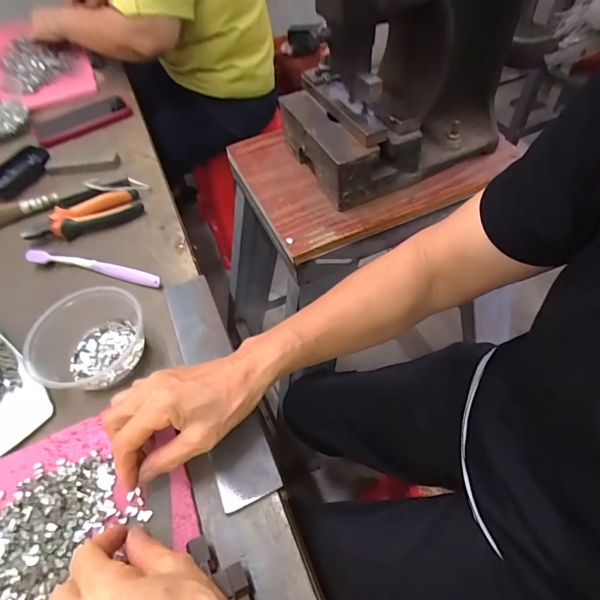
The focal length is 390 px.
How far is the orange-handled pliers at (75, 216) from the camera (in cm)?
51.9
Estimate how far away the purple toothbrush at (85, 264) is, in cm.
46.9
